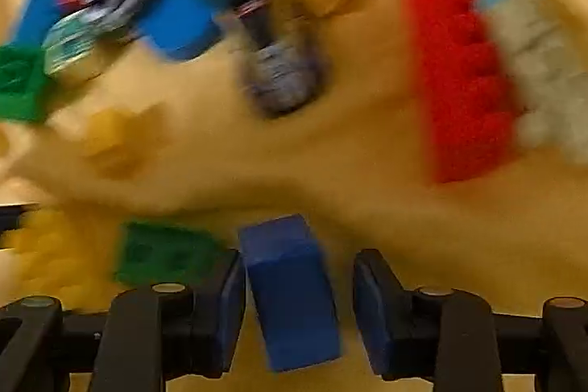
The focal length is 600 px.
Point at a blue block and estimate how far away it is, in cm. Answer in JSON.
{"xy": [293, 291], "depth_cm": 13.2}
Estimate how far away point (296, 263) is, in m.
0.133
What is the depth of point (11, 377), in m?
0.064
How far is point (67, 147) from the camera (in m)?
0.235
